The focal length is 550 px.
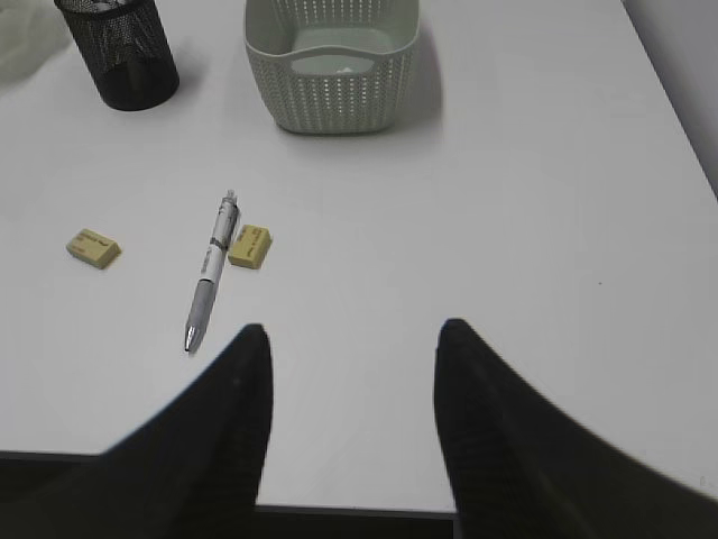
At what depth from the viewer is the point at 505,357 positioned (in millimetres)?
362

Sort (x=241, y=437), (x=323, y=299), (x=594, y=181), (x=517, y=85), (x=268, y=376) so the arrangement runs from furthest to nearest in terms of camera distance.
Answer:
(x=517, y=85)
(x=594, y=181)
(x=323, y=299)
(x=268, y=376)
(x=241, y=437)

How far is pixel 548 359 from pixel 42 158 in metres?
0.446

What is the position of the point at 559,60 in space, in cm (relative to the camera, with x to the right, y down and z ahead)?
(20.0, -19.1, 56.0)

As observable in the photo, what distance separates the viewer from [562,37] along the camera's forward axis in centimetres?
58.4

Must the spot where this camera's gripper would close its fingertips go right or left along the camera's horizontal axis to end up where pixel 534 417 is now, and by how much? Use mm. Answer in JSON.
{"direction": "right", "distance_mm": 27}

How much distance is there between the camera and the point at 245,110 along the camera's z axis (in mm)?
523

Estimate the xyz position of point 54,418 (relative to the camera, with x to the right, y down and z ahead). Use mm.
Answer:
(-190, 104, 343)

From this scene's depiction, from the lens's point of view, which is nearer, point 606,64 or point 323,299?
point 323,299

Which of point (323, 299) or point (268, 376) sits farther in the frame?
point (323, 299)

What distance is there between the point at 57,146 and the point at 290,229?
9.31 inches

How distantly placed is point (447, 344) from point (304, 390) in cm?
25.8

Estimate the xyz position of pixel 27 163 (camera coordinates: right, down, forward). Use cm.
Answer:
(-29.0, -7.4, 48.3)

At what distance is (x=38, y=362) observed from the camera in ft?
1.204

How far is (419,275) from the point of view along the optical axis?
1.323 ft

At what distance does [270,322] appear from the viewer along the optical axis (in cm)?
38.1

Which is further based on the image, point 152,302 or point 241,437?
point 152,302

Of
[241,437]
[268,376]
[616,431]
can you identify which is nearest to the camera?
[241,437]

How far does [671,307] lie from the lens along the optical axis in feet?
1.258

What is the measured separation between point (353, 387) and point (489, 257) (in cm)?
14.4

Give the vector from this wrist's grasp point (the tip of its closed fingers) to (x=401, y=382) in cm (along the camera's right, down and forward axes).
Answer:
(2.6, 6.0, 23.1)

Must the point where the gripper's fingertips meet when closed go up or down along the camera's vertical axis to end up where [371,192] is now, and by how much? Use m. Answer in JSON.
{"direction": "up", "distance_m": 0.072}

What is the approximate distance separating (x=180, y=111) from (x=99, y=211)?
0.433ft

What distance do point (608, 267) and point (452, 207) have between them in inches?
4.85

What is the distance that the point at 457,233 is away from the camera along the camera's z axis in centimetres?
42.7

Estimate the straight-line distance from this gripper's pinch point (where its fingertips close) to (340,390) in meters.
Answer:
0.238

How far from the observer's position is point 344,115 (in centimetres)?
47.2
